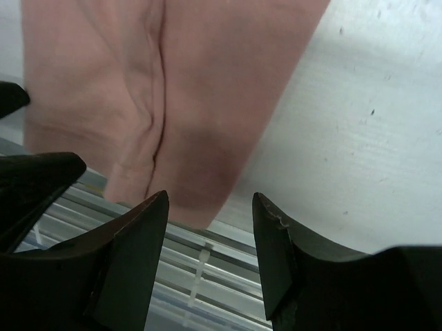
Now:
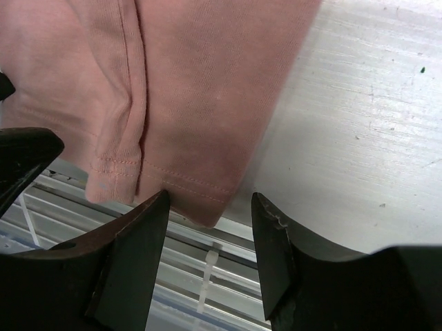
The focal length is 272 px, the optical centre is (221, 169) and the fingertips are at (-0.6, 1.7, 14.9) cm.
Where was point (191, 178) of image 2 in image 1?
[192, 186]
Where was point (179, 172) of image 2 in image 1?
[183, 180]
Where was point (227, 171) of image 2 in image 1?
[222, 181]
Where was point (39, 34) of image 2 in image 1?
[72, 62]
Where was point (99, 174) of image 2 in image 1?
[119, 178]
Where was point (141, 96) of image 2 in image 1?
[159, 120]
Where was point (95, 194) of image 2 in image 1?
[113, 195]
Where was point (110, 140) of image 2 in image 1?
[131, 152]
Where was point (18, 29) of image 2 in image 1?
[53, 57]
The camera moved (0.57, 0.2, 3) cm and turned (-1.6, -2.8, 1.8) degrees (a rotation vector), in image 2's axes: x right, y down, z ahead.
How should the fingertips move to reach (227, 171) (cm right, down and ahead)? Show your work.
Same point in image 1: (222, 181)
Lens distortion: small
With the camera's turn undone = (222, 181) rotated by (1.6, 2.8, -1.8) degrees = (236, 173)
Disparity in x = 236 − 227 = 9 px, too small to triangulate
Depth ≈ 14.2 cm
Right of the camera = (x − centre x) × depth / focal length = (227 − 221) × 14.2 / 272 = 0.3 cm
Down from the camera = (y − centre y) × depth / focal length = (171 − 169) × 14.2 / 272 = 0.1 cm
From the fingertips = (right, down, depth) − fingertips = (0.3, 0.1, 14.2) − (-0.6, 1.7, 14.9) = (0.9, -1.6, -0.7) cm
Between the fingers? maybe
